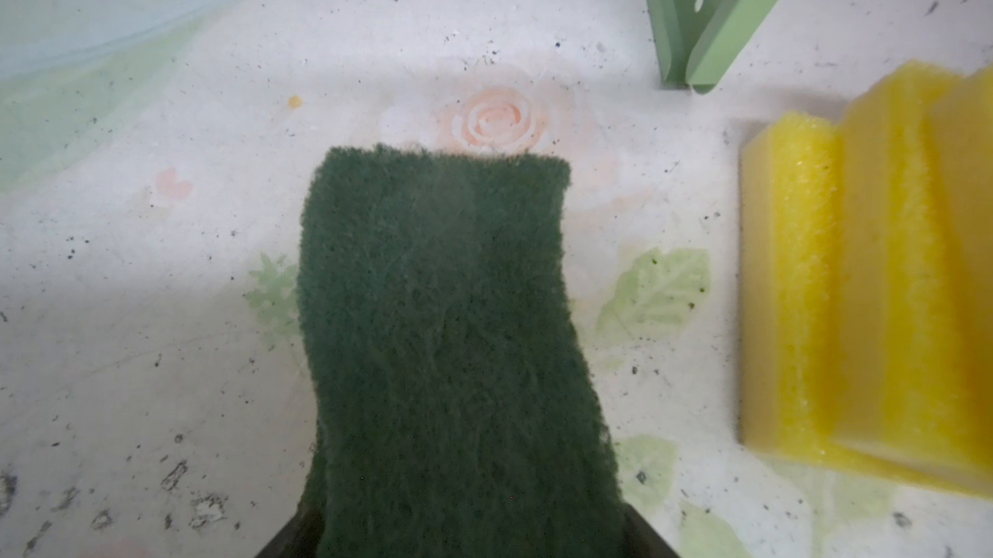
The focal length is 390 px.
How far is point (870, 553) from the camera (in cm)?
12.6
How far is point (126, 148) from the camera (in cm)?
16.2
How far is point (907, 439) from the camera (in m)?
0.096
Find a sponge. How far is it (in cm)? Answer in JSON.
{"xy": [907, 418], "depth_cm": 9.6}
